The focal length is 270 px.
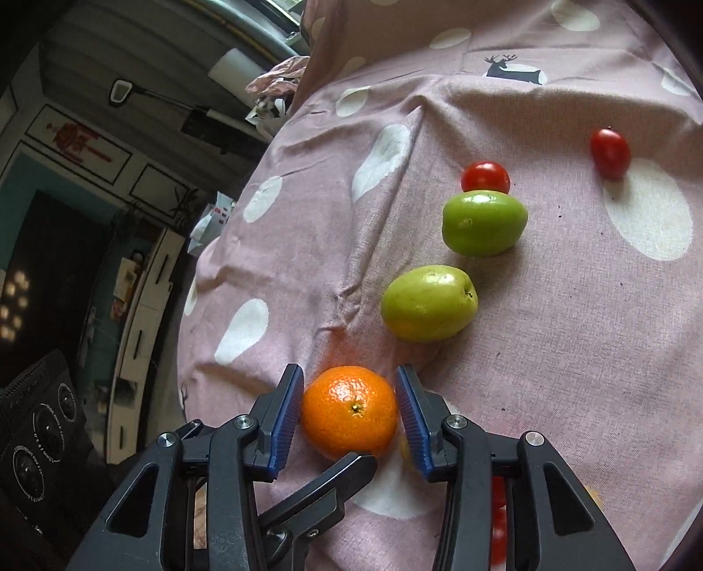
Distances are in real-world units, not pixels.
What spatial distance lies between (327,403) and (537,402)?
0.089 metres

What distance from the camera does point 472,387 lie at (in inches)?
4.28

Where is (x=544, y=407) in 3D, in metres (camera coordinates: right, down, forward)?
(0.081, 0.044, 0.085)

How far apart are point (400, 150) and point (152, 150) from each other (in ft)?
7.483

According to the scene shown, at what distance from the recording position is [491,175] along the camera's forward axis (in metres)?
0.117

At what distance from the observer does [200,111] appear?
82.9 cm

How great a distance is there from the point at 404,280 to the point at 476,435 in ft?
0.231

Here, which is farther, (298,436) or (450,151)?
(450,151)

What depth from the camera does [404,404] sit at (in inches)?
3.92

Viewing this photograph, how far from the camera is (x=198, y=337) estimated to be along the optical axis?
28.8 centimetres

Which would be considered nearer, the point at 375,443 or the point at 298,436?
the point at 375,443

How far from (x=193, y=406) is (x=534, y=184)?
35.8 centimetres

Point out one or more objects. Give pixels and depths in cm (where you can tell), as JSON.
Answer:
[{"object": "pink dotted cloth", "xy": [570, 351], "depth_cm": 8.6}, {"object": "orange", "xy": [349, 410], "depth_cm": 10.2}, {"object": "yellowish fruit", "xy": [404, 448]}]

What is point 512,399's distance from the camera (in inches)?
3.77

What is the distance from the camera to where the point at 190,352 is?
0.942 ft

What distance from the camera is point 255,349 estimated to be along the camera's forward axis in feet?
0.635

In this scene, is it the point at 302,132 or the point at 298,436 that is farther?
the point at 302,132

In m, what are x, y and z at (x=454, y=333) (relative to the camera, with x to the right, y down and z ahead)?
(0.046, 0.014, 0.112)
